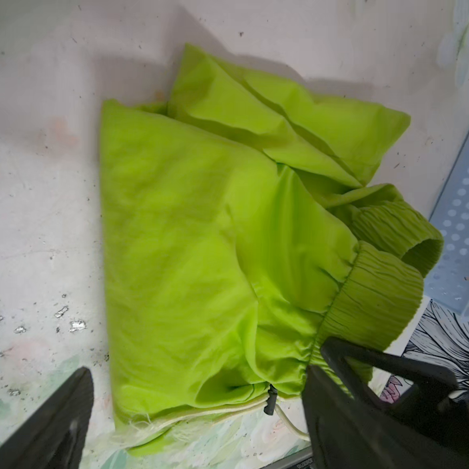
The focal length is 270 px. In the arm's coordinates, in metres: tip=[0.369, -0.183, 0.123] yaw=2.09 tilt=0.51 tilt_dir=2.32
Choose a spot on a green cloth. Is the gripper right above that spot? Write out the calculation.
Green cloth: pixel (261, 255)
Spot straight below the gripper: (135, 285)
Error right in the picture ≈ 0.097 m
Error up in the picture ≈ -0.006 m (measured in the arm's xy plane; from this camera angle, the point appears above the landing spot)
Picture right, in the arm's axes = (cos(yaw), sin(yaw)) = (cos(2.09), sin(2.09)) = (-0.496, 0.868)
Picture up, in the arm's axes = (-sin(yaw), cos(yaw)) = (-0.868, -0.496)
Move = error right × picture right + error up × picture up = 0.097 × (-0.496, 0.868) + (-0.006) × (-0.868, -0.496) = (-0.043, 0.087) m
New position = tip + move = (0.369, -0.183) + (-0.043, 0.087) = (0.326, -0.096) m
Distance to move = √((-0.043)² + 0.087²) = 0.097 m
Lined up (within 0.02 m)? 0.097 ≥ 0.02, so no
